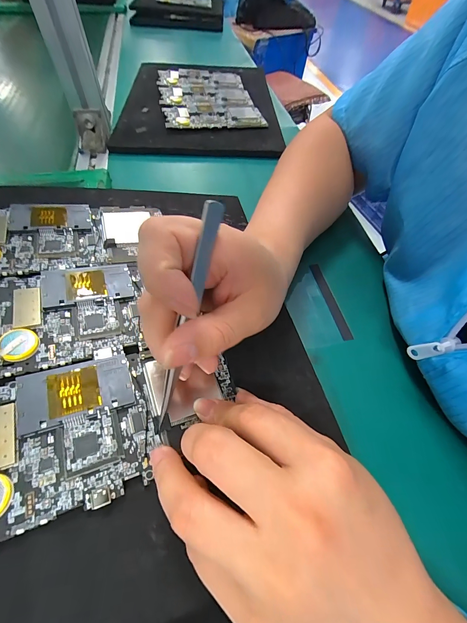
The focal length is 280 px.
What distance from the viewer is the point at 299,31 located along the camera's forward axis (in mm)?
1131

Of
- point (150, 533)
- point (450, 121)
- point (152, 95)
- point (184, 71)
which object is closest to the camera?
point (150, 533)

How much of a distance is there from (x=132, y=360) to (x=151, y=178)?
0.33 m

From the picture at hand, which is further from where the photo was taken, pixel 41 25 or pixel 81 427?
pixel 41 25

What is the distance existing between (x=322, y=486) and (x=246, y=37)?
1507 millimetres

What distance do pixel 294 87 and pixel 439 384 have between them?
128.2cm

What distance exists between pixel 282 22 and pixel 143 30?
67.9 centimetres

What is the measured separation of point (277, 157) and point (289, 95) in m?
0.88

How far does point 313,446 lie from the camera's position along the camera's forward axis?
0.403 ft

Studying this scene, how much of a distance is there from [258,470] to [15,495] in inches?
4.53

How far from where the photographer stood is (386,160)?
0.853 ft

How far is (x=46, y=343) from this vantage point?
173mm

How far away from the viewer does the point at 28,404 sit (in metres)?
0.15

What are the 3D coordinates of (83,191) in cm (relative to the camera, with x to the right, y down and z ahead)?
(-14.4, -11.5, 27.3)

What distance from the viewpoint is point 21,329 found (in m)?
0.17

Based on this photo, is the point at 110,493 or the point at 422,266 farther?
the point at 422,266

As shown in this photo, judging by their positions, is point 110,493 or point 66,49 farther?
point 66,49

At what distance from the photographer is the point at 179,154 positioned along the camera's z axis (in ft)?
1.30

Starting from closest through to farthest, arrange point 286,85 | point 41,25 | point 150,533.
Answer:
1. point 150,533
2. point 41,25
3. point 286,85

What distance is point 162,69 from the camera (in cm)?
51.6

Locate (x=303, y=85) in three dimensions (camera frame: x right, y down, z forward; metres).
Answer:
(0.272, -0.872, 1.097)

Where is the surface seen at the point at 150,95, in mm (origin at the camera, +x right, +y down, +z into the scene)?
(-138, -358, 471)

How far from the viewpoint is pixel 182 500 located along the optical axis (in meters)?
0.11
